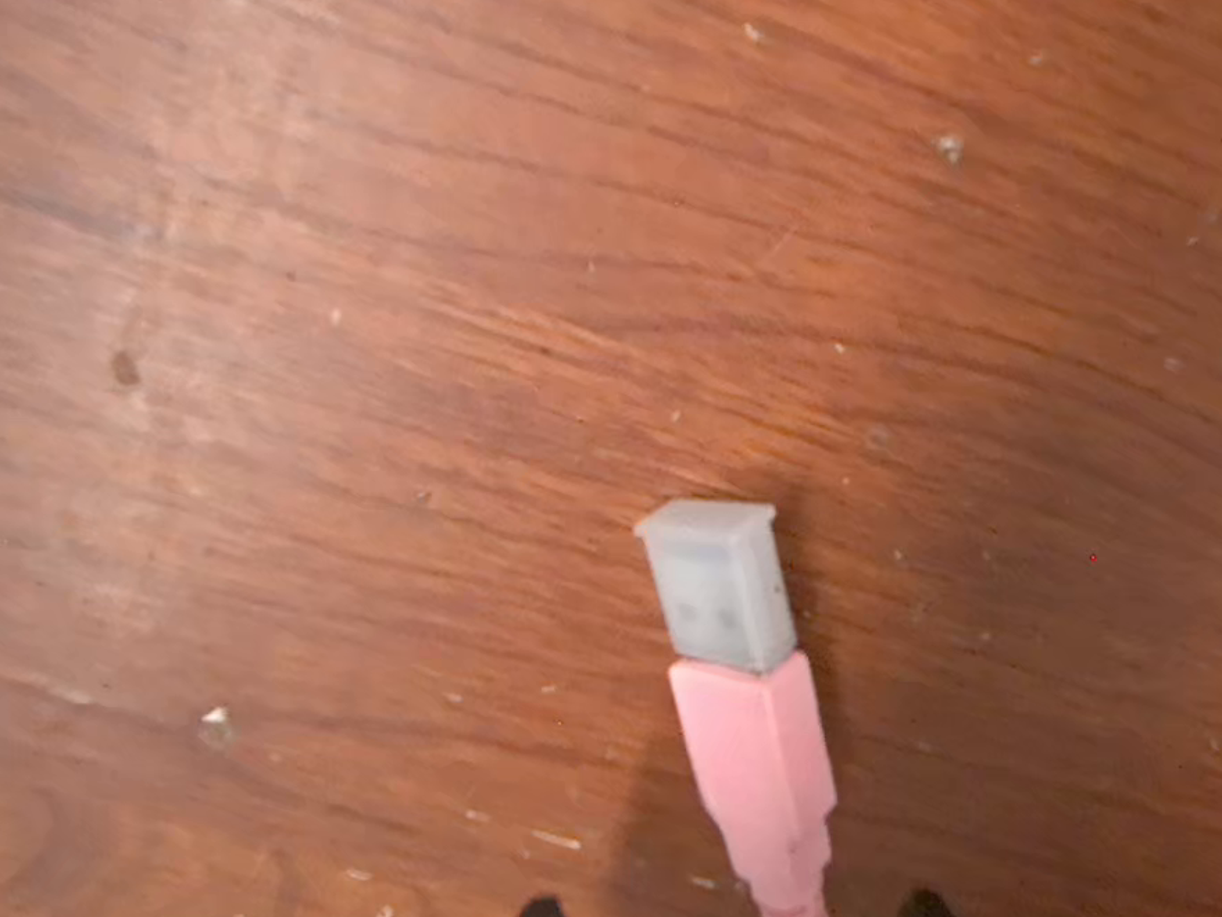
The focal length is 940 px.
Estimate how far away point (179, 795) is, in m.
0.109
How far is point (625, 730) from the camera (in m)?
0.114
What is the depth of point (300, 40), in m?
0.096
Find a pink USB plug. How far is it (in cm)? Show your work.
Position in the image: (745, 675)
Edges: (719, 829), (834, 802)
Size in the image = sqrt((834 - 719)^2 + (829 - 802)^2) = 118 px
Physical size: about 1.4 cm
Depth = focal length * physical size / size in the image = 940 * 1.4 / 118 = 11.2 cm
